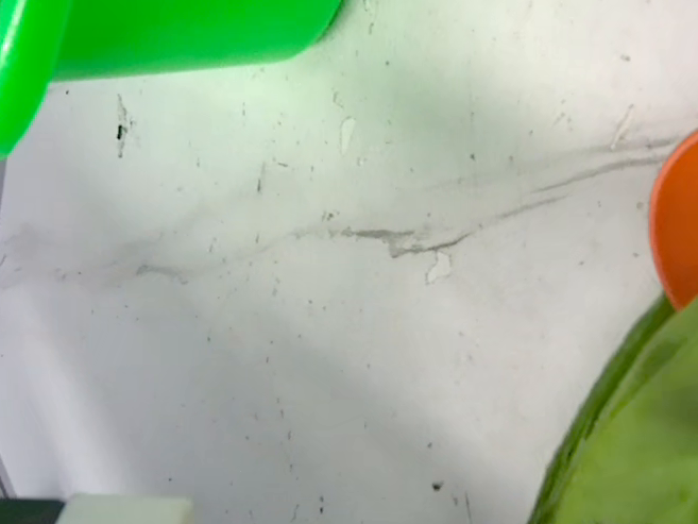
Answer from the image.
Can you tell me whether the spot at pixel (238, 173) or the spot at pixel (431, 169) is closer to the camera? Answer: The spot at pixel (431, 169)
Can you tell me whether the spot at pixel (545, 168) or the spot at pixel (397, 287) is closer to the camera? Answer: The spot at pixel (545, 168)
Can you tell me whether the spot at pixel (20, 106) or the spot at pixel (482, 452) is closer to the camera? Answer: The spot at pixel (20, 106)
Looking at this photo, what's the depth of the spot at pixel (509, 237)? Answer: 17.4 centimeters
Give an estimate of the distance between the spot at pixel (238, 173) and the spot at pixel (20, 106). Answer: 12.1 centimeters
Q: distance between the spot at pixel (545, 168) and the spot at pixel (509, 237)? Answer: 1.9 centimeters
